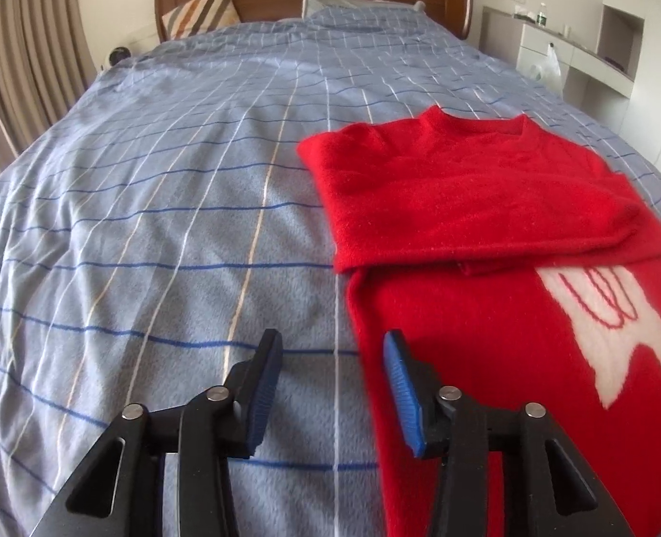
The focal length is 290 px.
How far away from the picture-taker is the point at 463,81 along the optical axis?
432 mm

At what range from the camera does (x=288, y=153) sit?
24.0 centimetres

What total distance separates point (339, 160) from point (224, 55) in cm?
80.8

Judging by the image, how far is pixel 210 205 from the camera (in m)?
0.196

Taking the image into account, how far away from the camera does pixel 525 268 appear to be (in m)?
0.147

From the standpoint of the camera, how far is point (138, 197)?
0.680 feet

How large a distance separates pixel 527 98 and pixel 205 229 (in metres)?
0.608

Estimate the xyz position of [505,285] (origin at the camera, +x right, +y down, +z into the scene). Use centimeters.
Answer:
(9.4, 0.9, 13.8)

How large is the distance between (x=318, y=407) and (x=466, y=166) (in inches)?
8.38

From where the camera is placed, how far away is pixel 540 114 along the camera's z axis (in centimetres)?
34.5

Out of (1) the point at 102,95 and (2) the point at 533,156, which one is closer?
(2) the point at 533,156

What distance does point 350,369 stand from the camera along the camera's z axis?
0.120 meters

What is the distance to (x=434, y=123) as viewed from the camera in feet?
0.880

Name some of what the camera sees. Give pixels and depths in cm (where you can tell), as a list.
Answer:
- white motif (622, 326)
- collar (478, 123): 28.5 cm
- bed (167, 231): 17.9 cm
- red sweater (502, 326): 12.2 cm

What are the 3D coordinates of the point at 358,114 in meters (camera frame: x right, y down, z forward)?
(0.031, -0.174, 0.301)

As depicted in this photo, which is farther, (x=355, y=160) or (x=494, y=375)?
(x=355, y=160)

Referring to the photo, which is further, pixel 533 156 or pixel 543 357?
pixel 533 156

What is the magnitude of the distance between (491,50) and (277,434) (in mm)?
2057
